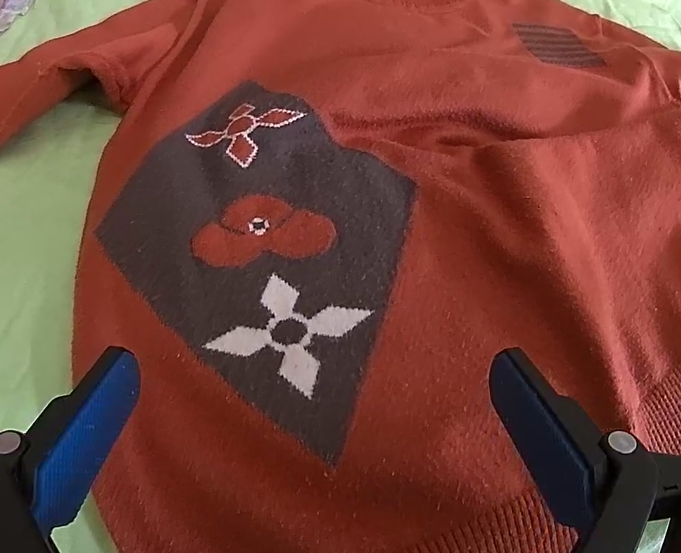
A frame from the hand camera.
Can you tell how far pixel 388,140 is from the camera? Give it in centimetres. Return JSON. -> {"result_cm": 25.0}
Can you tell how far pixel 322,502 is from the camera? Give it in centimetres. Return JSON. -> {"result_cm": 14.9}
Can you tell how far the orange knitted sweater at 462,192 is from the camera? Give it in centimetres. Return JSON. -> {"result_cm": 22.7}
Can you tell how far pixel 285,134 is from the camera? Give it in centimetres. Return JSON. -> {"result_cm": 23.8}
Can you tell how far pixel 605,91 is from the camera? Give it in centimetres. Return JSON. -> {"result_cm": 28.5}
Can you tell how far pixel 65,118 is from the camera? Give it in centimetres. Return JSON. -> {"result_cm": 25.4}
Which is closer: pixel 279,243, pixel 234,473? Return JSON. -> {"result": "pixel 234,473"}
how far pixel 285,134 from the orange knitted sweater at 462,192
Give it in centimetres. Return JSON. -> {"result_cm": 10.7}
